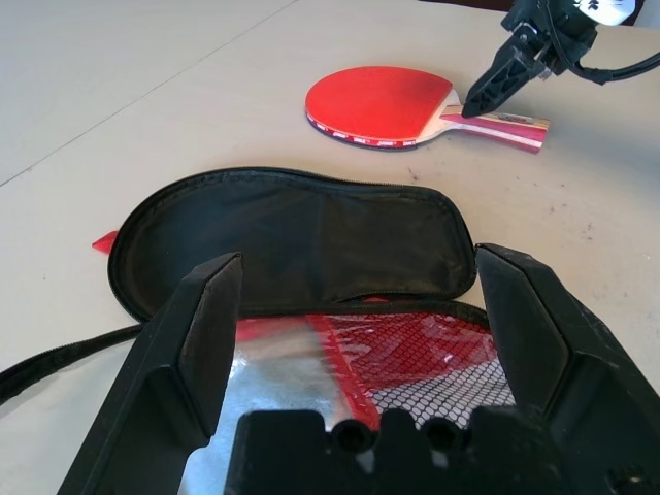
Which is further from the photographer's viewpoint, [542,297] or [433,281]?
[433,281]

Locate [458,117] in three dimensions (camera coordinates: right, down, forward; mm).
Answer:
(120, -124, 375)

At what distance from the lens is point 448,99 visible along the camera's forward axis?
39.9 cm

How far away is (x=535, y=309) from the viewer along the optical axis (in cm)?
8.8

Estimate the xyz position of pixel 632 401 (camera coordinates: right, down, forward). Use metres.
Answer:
(0.048, 0.024, 0.063)

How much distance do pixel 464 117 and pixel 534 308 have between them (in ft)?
1.059

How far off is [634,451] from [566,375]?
0.63 inches

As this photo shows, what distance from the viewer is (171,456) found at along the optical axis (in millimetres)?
83

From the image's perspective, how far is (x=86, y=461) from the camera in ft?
0.206

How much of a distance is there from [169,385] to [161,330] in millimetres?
13

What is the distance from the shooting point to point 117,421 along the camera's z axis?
0.223 feet

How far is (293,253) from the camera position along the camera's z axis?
0.903ft

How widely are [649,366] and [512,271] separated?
0.202 metres

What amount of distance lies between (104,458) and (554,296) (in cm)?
9.1

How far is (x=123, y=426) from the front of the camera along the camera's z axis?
0.221ft

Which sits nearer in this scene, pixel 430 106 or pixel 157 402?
pixel 157 402

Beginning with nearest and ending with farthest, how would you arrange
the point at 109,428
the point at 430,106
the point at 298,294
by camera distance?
the point at 109,428 → the point at 298,294 → the point at 430,106

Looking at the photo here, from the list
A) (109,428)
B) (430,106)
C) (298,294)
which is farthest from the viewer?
(430,106)

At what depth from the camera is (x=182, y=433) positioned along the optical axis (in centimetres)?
8.6

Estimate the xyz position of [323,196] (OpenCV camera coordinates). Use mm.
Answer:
(-5, -39, 298)

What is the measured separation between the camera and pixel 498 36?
0.522 metres

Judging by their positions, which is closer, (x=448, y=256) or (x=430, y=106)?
(x=448, y=256)
